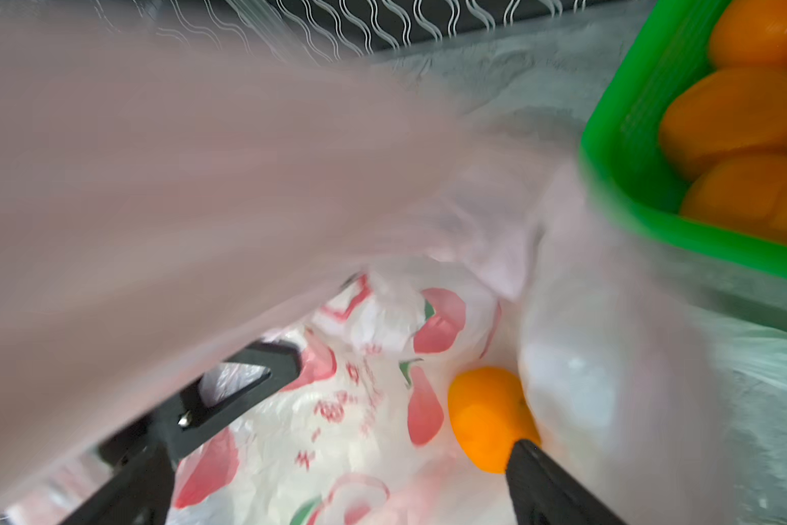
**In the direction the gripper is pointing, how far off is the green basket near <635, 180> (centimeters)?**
20.9

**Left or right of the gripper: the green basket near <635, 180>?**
right

